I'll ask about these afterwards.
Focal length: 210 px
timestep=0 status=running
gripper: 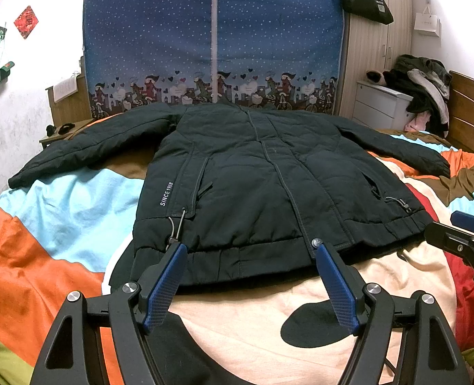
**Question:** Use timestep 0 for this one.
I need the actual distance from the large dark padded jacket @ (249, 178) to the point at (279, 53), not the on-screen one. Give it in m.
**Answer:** 0.978 m

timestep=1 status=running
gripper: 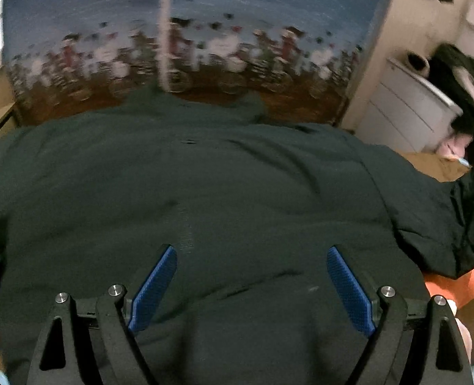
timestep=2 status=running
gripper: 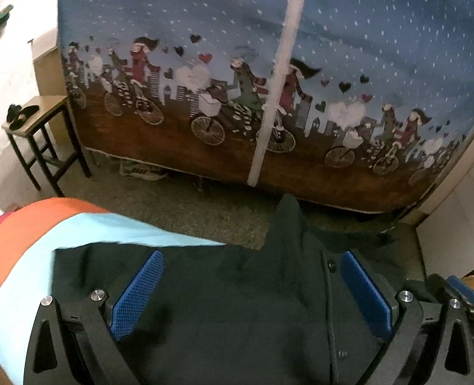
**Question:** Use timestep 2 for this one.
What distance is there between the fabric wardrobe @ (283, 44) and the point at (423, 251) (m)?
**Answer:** 1.144 m

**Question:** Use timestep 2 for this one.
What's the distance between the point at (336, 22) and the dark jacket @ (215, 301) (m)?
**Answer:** 0.497 m

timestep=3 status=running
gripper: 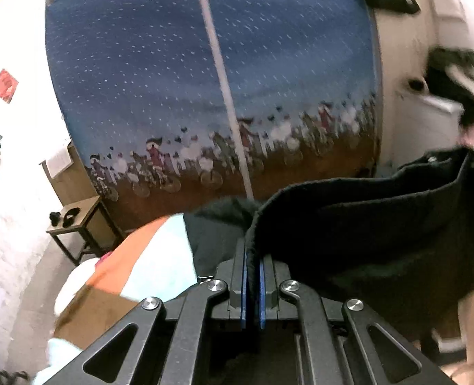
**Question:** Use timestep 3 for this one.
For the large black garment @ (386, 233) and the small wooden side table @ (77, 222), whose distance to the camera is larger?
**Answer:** The small wooden side table

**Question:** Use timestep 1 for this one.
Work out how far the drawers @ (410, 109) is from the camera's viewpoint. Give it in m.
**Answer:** 0.623 m

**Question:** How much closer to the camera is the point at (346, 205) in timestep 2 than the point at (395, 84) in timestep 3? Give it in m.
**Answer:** 0.122 m

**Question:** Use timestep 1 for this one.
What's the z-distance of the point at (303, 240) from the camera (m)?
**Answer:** 0.182 m

